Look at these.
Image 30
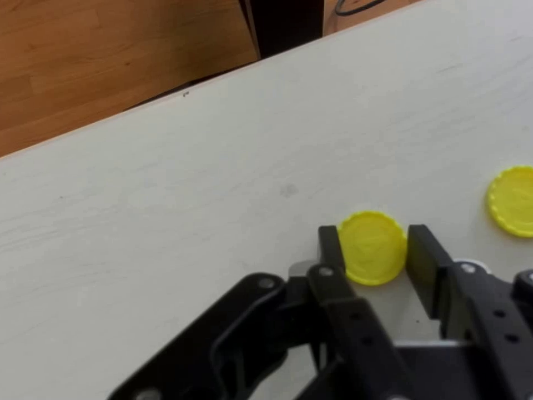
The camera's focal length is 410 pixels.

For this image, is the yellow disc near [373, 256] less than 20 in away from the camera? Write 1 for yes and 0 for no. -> 1
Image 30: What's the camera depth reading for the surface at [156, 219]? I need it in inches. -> Approx. 7.5 in
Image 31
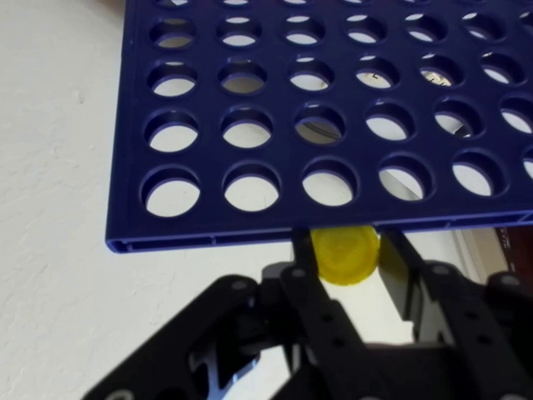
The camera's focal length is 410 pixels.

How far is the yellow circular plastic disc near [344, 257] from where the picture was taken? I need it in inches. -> Approx. 6.3 in
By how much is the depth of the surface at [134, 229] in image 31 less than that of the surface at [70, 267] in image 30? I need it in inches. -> 1.2 in
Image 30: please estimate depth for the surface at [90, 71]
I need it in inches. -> Approx. 39.2 in
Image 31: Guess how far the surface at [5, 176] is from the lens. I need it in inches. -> Approx. 9.6 in
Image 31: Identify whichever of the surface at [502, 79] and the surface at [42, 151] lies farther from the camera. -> The surface at [42, 151]
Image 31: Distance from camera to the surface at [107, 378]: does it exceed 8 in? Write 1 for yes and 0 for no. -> 0
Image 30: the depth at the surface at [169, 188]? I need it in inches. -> Approx. 7.6 in
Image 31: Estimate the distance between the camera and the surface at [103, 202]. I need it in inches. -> Approx. 11.3 in
